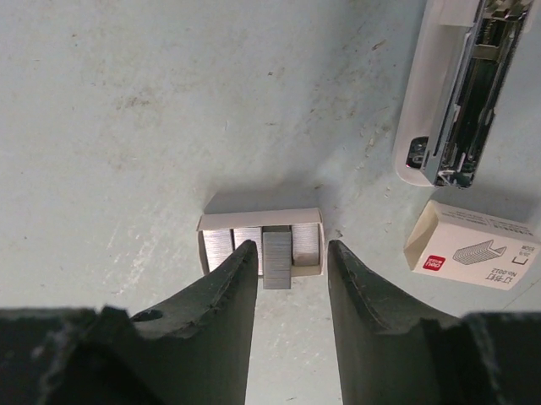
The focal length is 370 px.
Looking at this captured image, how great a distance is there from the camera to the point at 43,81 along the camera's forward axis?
14.3cm

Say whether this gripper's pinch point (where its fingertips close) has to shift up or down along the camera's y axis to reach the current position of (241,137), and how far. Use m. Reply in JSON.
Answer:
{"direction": "up", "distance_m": 0.045}

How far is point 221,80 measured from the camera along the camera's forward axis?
0.465 feet

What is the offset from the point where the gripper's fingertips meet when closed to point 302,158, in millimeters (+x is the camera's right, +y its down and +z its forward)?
(5, -37, 8)

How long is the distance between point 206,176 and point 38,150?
70 mm

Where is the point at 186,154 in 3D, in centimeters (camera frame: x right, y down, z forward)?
(-3.5, -2.0, 15.7)

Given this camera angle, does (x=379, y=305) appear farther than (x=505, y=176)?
No

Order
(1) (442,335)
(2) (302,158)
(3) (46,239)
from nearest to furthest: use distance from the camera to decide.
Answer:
1. (1) (442,335)
2. (2) (302,158)
3. (3) (46,239)

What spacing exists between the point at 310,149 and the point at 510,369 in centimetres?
13.1

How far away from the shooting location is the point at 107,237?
17.7 cm

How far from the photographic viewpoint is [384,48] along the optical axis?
0.14 m

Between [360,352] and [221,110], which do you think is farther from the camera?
[221,110]

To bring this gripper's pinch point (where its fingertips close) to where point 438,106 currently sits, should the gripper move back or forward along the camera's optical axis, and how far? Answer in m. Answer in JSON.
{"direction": "back", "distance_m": 0.024}

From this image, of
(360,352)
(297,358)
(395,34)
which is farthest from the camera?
(297,358)

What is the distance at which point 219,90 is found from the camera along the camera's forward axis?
5.66 inches

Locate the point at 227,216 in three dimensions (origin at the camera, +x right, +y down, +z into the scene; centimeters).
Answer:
(-1.9, 0.6, 16.7)

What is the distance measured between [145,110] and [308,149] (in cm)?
6.7

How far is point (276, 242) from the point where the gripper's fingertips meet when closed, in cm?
1.1

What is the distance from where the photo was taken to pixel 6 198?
0.17 meters

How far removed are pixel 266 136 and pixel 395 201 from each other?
6.7 centimetres

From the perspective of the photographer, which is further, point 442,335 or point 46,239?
point 46,239

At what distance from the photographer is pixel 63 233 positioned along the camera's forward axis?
17.6 centimetres

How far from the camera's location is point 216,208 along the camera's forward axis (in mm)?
169

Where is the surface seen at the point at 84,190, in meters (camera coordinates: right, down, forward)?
(-0.082, -0.005, 0.165)

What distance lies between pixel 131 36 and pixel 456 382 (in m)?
0.14

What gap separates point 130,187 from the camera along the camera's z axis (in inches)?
6.48

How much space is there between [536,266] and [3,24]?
26.0 centimetres
